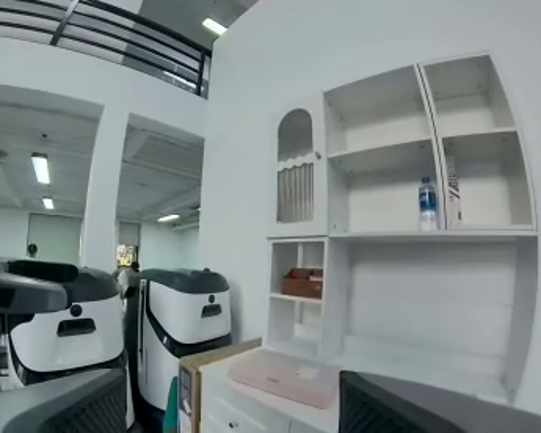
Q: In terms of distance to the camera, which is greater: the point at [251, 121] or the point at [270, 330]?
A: the point at [251, 121]
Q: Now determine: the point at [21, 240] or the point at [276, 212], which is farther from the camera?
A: the point at [21, 240]
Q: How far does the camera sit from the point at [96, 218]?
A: roughly 1.406 metres
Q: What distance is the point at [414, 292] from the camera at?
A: roughly 0.886 metres
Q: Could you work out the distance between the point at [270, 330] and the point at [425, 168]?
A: roughly 0.963 metres
